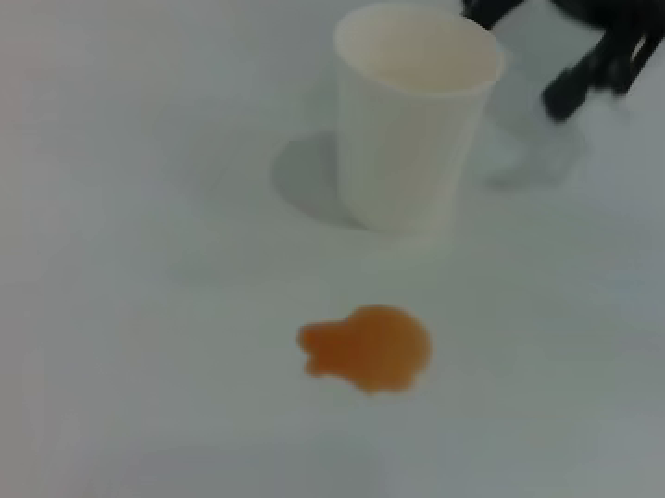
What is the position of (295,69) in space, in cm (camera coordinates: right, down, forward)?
(-2.0, -9.6, 60.7)

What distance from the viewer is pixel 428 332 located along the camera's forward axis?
1.519 ft

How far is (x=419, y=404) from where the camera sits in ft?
1.417

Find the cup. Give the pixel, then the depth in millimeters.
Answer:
[415, 113], 452 millimeters

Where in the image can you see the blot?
(369, 350)

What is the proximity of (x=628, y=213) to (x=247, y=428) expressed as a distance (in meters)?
0.232

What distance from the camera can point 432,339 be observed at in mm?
460

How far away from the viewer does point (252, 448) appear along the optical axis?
0.407 metres

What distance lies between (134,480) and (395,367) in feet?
0.373

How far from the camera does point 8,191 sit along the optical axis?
502mm

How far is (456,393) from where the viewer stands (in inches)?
17.28

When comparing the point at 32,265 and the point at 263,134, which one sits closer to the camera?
the point at 32,265

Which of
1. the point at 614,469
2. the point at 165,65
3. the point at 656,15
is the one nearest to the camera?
the point at 614,469

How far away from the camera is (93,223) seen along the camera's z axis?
1.617ft

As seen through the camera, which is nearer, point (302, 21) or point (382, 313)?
point (382, 313)

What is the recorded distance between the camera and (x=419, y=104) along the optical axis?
0.448m

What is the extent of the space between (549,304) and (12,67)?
293 millimetres

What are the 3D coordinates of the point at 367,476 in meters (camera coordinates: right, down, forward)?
(0.013, 0.082, 0.403)

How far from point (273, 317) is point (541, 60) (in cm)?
27.0
